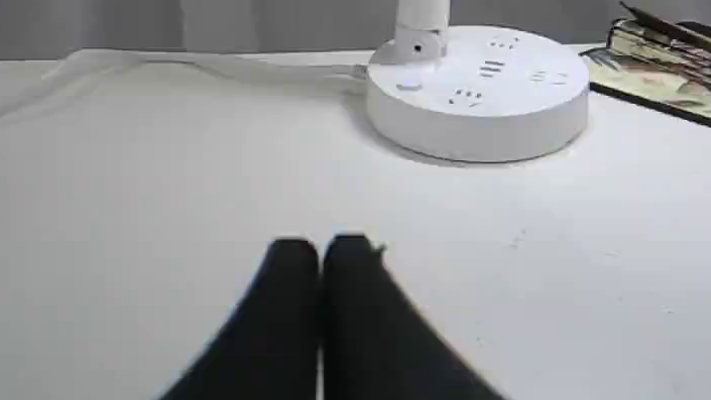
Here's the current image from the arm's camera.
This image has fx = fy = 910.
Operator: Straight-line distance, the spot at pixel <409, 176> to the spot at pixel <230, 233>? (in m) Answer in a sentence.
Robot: A string stretched from the spot at pixel <409, 176> to the spot at pixel <230, 233> would measure 0.114 m.
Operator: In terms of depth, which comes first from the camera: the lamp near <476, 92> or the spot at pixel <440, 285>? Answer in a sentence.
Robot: Of the lamp near <476, 92> and the spot at pixel <440, 285>, nearest the camera position is the spot at pixel <440, 285>.
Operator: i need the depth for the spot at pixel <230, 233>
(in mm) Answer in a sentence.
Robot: The camera is separated from the spot at pixel <230, 233> by 494 mm.
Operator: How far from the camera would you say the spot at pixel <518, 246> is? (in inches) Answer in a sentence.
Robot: The estimated depth of the spot at pixel <518, 246> from the camera is 18.9 in.
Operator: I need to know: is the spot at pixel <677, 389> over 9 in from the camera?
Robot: yes
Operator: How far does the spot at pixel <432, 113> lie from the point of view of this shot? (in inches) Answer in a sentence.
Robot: The distance from the camera to the spot at pixel <432, 113> is 21.4 in.
